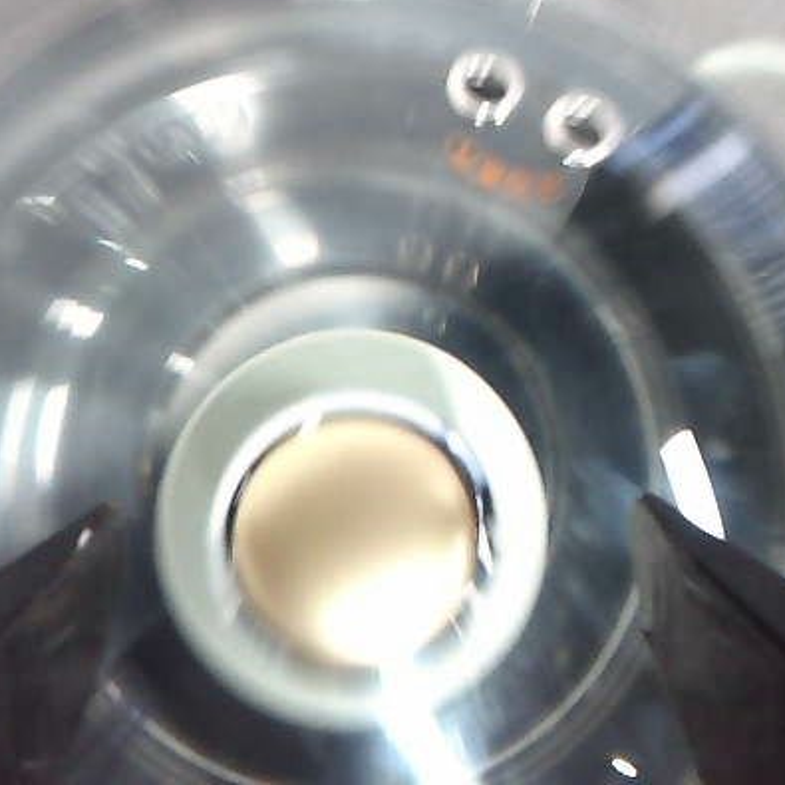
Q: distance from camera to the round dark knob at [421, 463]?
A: I can't see the round dark knob here.
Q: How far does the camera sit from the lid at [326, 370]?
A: Roughly 15.2 centimeters from the viewpoint.
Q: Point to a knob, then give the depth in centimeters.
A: [350, 523], 14.1 centimeters
